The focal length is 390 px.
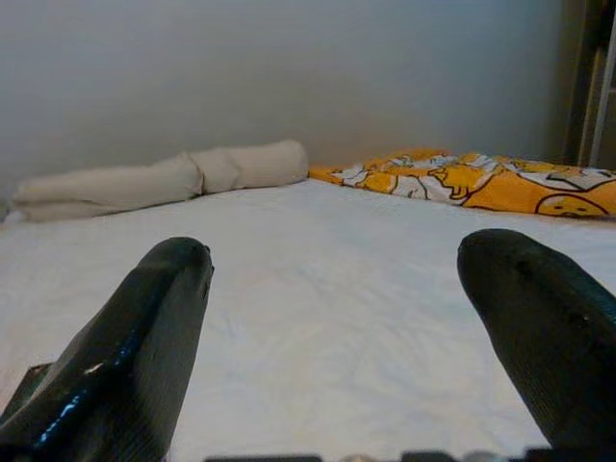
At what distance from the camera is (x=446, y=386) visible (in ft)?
1.207

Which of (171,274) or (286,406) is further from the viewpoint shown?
(286,406)

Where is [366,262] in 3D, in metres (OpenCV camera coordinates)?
(0.096, 0.057, 0.641)

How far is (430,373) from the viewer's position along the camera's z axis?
38.4 cm

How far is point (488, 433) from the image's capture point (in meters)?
0.316

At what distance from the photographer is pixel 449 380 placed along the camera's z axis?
1.228ft

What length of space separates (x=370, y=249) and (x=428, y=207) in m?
0.294

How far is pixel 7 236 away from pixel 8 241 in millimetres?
54

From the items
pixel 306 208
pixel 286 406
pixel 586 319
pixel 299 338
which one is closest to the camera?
pixel 586 319

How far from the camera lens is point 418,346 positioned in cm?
42.6

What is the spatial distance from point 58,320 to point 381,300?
1.449 ft

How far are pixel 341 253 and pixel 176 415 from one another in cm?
61.0

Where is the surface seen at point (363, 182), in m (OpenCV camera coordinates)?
(0.160, -0.131, 1.123)

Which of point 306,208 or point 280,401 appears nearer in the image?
point 280,401

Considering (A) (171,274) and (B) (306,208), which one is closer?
(A) (171,274)

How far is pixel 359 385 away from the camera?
376 mm

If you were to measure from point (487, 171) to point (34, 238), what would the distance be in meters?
1.062

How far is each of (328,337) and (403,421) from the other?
0.138 meters

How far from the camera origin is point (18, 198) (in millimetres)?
1019

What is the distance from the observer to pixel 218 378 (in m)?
0.396

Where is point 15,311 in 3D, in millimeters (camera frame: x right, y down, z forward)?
(-425, 122, 564)

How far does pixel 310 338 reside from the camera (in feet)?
1.484

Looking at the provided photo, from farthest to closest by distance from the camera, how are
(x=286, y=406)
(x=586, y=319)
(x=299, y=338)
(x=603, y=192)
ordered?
(x=603, y=192) > (x=299, y=338) > (x=286, y=406) > (x=586, y=319)
